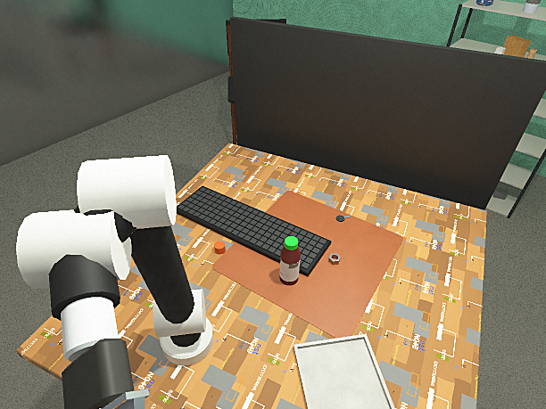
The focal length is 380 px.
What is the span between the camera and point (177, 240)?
1.009m

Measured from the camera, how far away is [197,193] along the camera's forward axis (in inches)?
44.37

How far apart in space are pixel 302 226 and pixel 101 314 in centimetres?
74.3

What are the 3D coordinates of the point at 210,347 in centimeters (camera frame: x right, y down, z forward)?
(-12.6, 29.2, 77.4)

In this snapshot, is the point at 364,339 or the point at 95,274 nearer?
the point at 95,274

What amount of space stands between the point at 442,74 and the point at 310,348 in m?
0.778

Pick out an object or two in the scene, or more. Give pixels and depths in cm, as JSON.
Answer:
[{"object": "keyboard", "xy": [252, 227], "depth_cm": 102.2}, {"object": "bottle", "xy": [290, 261], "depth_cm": 84.3}]

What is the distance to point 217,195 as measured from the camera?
44.17 inches

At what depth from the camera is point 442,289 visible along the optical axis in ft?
2.954

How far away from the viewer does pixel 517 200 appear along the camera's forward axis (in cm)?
229.1

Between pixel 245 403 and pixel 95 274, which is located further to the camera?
pixel 245 403

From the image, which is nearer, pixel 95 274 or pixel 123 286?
pixel 95 274

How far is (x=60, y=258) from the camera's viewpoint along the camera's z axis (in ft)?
1.201

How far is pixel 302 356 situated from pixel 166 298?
327 millimetres

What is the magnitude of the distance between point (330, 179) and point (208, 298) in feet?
1.849

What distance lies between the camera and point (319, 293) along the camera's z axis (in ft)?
2.902

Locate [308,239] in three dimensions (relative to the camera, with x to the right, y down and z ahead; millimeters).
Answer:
(92, 91, 992)

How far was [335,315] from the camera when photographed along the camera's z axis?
840 mm
